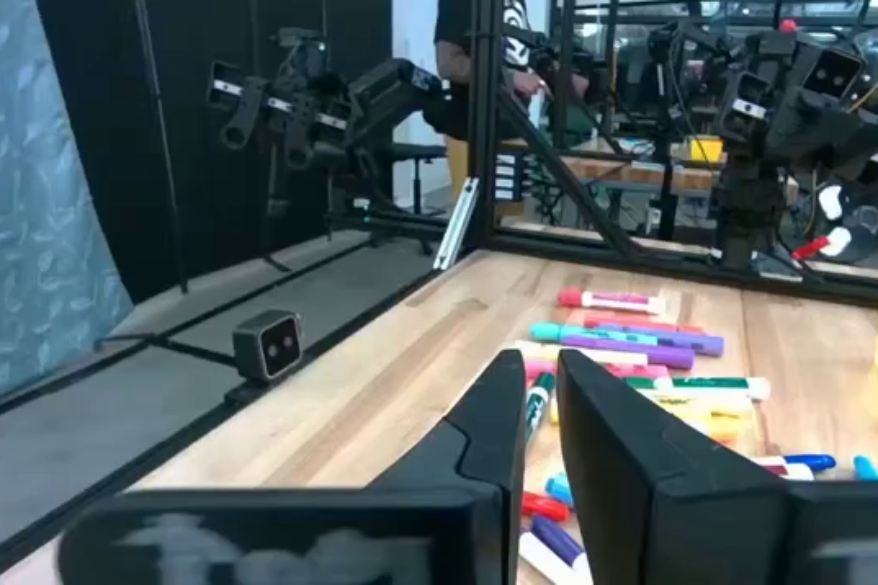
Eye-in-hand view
Operator: If the blue-capped marker @ (864,461) gets towed away from the middle of the image, which side goes first, right or left?
Robot: right
Operator: To bring the blue cap @ (543,330) into the middle of the view after focusing on the blue-capped marker @ (864,461), should I tell the operator to pan right or left?
Robot: left
Operator: Imagine walking toward the camera from a point far beyond both objects along its line of sight. Which would you reach first, the blue cap @ (543,330) or the blue-capped marker @ (864,461)?
Robot: the blue cap
